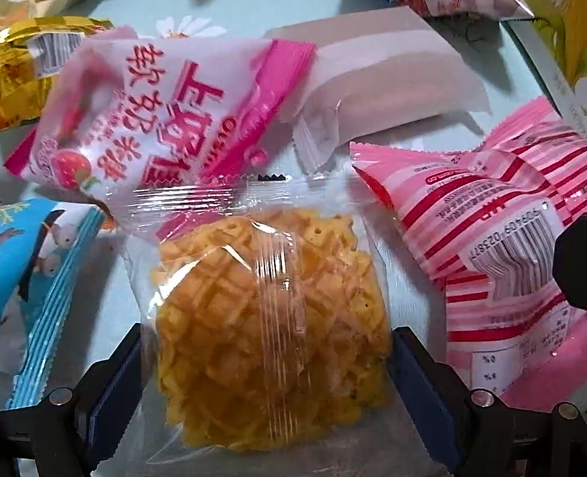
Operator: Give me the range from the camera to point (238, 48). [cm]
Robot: 11.5cm
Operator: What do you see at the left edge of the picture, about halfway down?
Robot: A shiny blue wrapper
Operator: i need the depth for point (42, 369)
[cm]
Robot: 8.8cm
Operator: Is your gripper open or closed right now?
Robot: My gripper is open, with its two black fingers apart.
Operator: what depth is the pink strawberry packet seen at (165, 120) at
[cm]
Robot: 11.2cm
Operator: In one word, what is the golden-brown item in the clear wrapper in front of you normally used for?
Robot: Eating
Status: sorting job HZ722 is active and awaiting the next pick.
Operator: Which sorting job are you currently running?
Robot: I am currently running sorting job HZ722.
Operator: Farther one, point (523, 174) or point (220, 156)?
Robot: Point (220, 156)
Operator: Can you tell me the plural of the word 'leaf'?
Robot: The plural of 'leaf' is 'leaves'.
